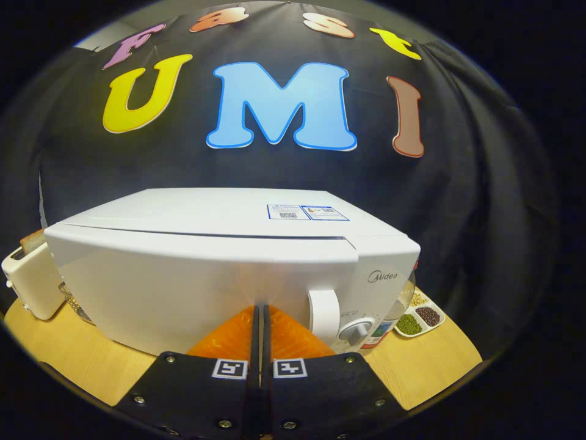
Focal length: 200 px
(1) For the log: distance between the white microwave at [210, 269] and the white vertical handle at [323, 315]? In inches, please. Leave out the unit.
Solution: 3.3
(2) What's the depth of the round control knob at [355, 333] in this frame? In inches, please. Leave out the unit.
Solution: 6.6
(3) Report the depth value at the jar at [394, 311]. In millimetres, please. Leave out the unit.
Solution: 204
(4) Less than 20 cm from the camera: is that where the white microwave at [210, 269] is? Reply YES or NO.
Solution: YES
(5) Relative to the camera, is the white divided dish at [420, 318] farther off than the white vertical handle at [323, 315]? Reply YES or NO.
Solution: YES
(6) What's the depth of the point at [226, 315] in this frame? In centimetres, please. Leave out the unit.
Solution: 13.4
